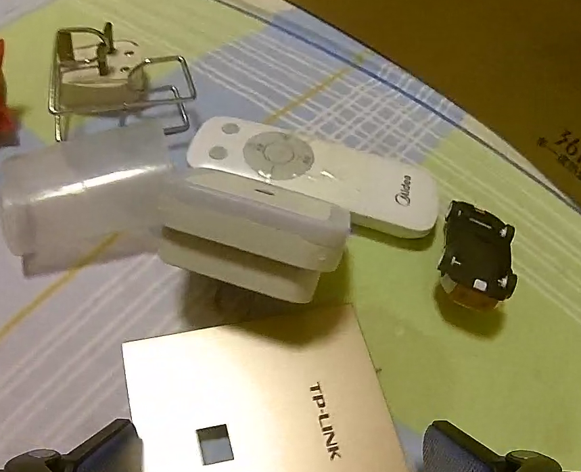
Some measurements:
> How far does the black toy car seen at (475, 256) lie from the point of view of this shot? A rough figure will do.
About 196 mm.
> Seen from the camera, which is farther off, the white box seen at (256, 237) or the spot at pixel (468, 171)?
The spot at pixel (468, 171) lies farther out.
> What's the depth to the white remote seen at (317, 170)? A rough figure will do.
It's 222 mm away.
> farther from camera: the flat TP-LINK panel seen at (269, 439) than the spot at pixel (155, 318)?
No
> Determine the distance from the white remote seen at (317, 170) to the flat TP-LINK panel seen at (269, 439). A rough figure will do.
Close to 117 mm.
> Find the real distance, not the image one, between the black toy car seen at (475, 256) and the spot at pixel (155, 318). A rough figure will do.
Close to 129 mm.
